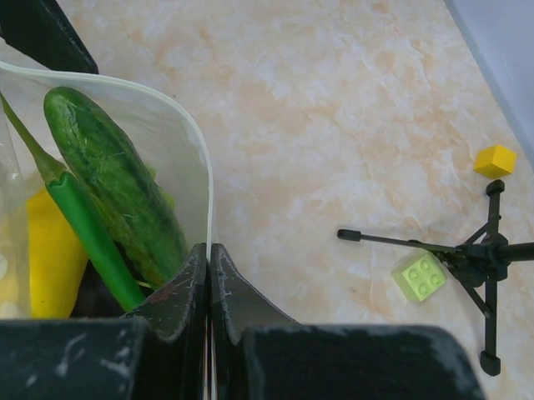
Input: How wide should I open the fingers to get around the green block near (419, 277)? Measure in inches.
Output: The physical width of the green block near (419, 277) comes out to 1.8 in.
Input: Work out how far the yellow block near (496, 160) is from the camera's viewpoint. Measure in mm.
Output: From where the picture was taken, the yellow block near (496, 160) is about 379 mm away.
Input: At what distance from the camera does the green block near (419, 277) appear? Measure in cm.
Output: The depth of the green block near (419, 277) is 34.0 cm.
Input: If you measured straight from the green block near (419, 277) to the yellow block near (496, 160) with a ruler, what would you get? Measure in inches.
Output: Taking depth into account, the green block near (419, 277) and the yellow block near (496, 160) are 6.3 in apart.
